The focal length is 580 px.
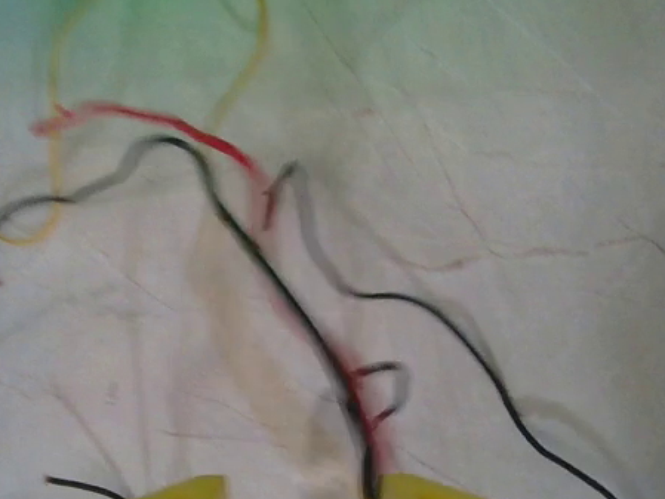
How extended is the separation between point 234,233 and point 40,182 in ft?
0.393

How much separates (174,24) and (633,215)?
6.79 inches

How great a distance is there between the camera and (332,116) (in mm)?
188

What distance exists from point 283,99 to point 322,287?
0.211ft

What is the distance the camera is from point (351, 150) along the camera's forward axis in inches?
7.27

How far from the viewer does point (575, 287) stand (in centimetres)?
15.2

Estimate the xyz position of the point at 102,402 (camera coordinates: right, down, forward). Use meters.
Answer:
(-0.100, 0.066, 0.243)

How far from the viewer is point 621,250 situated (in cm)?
14.7

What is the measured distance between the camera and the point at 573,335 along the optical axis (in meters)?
0.152

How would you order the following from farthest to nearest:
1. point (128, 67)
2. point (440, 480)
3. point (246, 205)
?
point (128, 67), point (246, 205), point (440, 480)

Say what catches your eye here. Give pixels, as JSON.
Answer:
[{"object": "black cable", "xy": [273, 277]}]

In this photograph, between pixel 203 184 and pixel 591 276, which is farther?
pixel 203 184

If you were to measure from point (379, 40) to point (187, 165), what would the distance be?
0.279 feet

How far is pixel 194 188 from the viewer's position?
0.713 ft

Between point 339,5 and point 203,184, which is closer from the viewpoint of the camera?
point 339,5

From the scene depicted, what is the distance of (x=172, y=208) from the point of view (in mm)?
223

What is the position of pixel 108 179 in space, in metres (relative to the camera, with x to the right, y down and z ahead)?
(-0.094, -0.029, 0.241)

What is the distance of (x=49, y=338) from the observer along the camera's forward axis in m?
0.262
